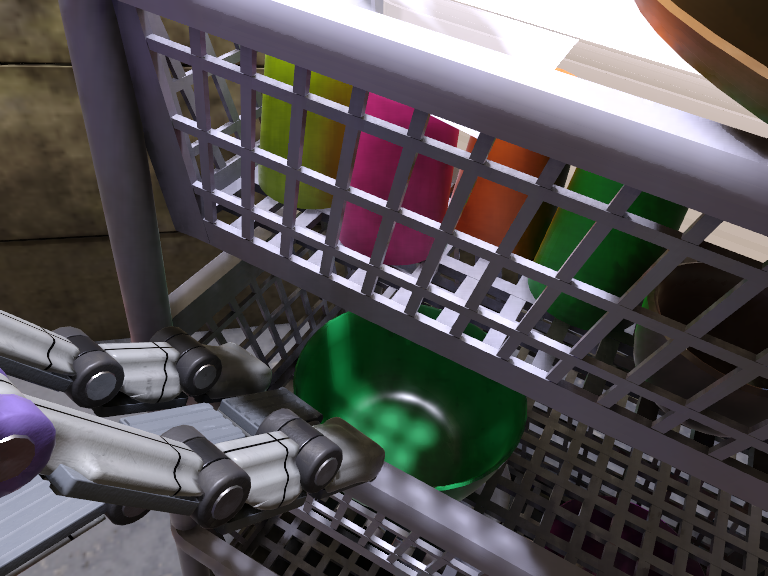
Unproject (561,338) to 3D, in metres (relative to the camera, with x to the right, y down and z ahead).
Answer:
(0.058, 0.016, 0.208)

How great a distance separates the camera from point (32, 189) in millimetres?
494

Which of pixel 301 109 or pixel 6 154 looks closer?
pixel 301 109

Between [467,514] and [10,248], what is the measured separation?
0.47 m

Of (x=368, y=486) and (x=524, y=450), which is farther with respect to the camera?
(x=524, y=450)

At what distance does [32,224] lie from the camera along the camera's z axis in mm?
515

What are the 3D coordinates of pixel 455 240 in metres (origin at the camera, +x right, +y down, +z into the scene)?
(0.019, -0.012, 0.165)

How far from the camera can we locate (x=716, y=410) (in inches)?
6.60

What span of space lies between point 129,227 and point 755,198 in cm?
18.5

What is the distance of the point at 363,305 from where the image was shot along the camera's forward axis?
0.20m

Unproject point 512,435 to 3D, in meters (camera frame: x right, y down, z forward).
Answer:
(0.063, 0.072, 0.311)

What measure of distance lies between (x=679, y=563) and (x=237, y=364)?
25.1 centimetres

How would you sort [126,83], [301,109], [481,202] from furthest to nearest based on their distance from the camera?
[481,202], [126,83], [301,109]

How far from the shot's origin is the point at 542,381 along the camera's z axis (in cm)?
18.5

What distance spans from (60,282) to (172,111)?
43.5 centimetres

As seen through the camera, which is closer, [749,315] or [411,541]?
[749,315]

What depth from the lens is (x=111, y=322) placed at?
0.61 meters

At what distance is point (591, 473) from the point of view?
354mm

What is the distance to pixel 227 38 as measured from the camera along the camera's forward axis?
143 mm

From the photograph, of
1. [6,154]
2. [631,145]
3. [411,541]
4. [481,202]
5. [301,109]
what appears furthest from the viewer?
[6,154]

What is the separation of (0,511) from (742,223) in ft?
0.56

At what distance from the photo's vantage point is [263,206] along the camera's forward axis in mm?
241

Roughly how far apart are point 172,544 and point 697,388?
0.43 meters
